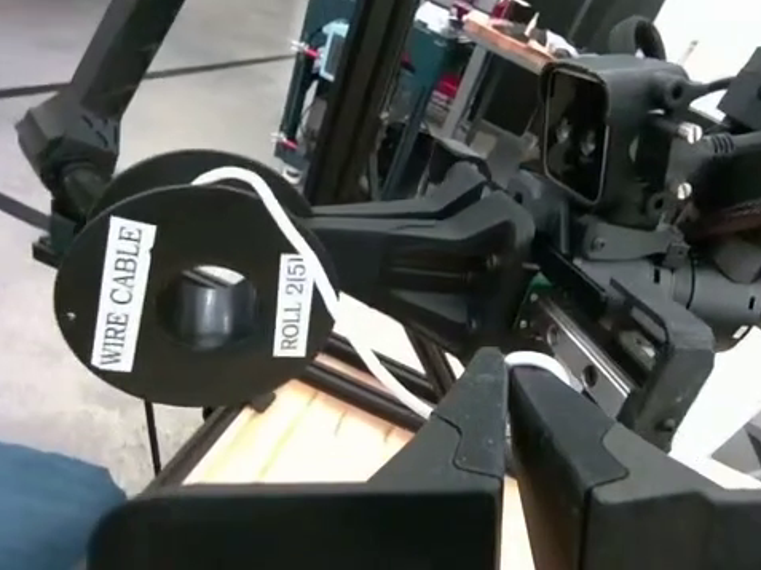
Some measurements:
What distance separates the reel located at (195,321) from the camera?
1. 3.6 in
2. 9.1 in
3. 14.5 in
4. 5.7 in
4
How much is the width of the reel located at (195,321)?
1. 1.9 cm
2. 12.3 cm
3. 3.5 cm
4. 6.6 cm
4
